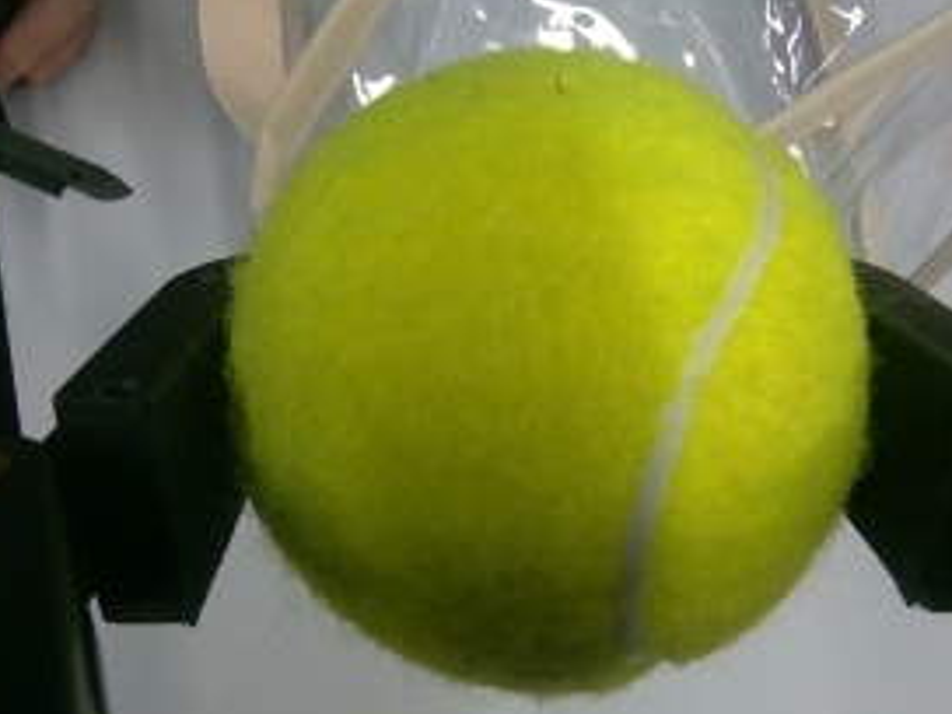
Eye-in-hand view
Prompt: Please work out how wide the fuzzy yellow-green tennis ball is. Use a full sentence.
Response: The fuzzy yellow-green tennis ball is approximately 65 millimetres in width.

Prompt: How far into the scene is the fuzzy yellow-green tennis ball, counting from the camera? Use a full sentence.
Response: The distance from the camera to the fuzzy yellow-green tennis ball is 64 millimetres.

